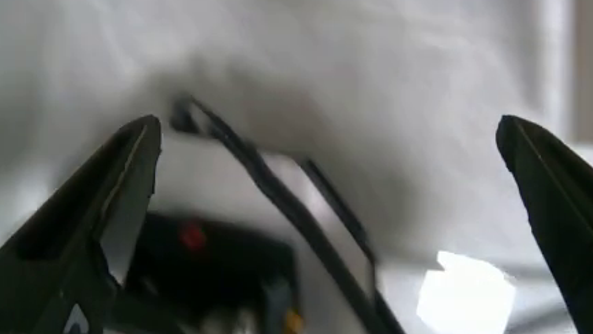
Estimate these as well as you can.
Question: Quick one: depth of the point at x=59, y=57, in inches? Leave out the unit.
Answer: 33.1

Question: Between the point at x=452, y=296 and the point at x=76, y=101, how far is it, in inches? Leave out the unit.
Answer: 30.4

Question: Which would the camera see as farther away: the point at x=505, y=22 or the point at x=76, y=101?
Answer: point at x=76, y=101

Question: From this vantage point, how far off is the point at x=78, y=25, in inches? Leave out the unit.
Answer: 33.1

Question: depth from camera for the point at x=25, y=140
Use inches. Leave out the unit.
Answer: 32.9

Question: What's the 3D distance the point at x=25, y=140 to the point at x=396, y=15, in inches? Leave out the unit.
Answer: 27.7

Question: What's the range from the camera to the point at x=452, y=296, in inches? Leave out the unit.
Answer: 29.4

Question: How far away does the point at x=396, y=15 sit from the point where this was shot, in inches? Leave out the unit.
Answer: 28.1

